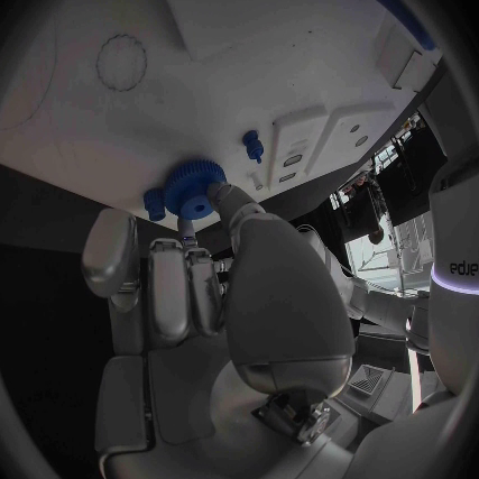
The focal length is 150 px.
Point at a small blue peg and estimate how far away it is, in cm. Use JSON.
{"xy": [252, 144], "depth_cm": 10.9}
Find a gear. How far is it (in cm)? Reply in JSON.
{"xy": [193, 190], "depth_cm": 12.5}
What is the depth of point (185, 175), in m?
0.11
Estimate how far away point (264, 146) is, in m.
0.13
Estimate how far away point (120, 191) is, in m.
0.11
